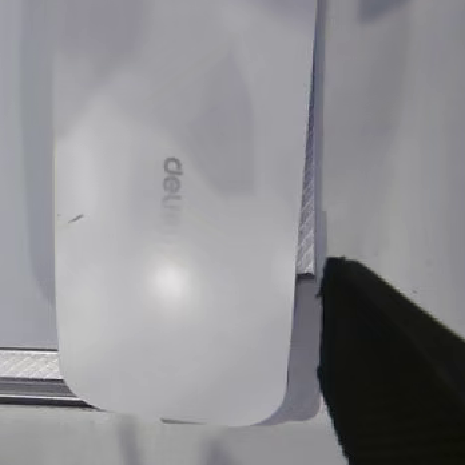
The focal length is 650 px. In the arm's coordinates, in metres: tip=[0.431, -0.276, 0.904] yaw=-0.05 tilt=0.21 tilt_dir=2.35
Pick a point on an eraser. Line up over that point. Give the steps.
Eraser: at (177, 165)
Going straight down, the gripper lands at: (162, 222)
Offset right in the image ≈ 0.003 m
Offset up in the image ≈ 0.014 m
Image right, in the arm's axes = (cos(yaw), sin(yaw)) = (cos(-0.05), sin(-0.05)) = (0.999, -0.050)
Image up, in the arm's axes = (-sin(yaw), cos(yaw)) = (0.050, 0.999)
Move = offset right * image right + offset up * image up = 0.003 * (0.999, -0.050) + 0.014 * (0.050, 0.999) = (0.004, 0.014) m
Target = tip + move = (0.431, -0.276) + (0.004, 0.014) = (0.435, -0.262) m
Length of the move = sqrt(0.004^2 + 0.014^2) = 0.015 m
Lined up before moving (within 0.02 m)? 0.015 < 0.02, so yes
